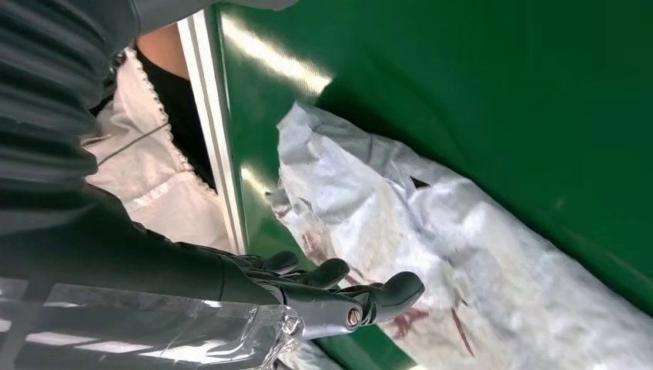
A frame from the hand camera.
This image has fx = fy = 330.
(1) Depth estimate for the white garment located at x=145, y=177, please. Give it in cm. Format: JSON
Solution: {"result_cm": 76.5}
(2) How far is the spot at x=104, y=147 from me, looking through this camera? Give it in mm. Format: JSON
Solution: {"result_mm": 705}
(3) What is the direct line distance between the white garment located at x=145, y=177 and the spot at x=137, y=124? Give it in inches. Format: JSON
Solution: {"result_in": 4.8}
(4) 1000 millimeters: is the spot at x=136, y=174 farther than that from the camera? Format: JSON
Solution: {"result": false}
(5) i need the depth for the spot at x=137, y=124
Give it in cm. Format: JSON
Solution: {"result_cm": 75.1}
